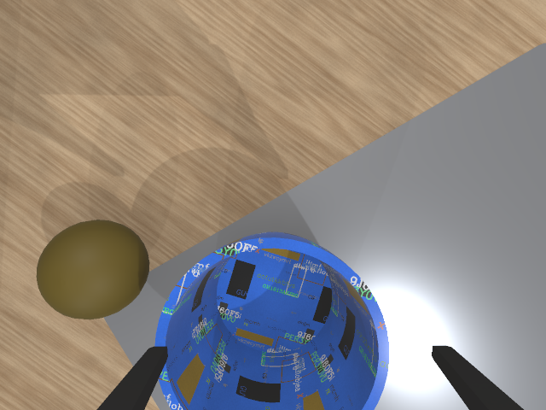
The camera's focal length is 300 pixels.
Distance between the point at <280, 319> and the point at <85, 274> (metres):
0.12 metres
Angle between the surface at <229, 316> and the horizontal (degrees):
0 degrees
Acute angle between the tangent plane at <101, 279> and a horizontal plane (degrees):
36 degrees
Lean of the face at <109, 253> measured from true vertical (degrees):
40 degrees
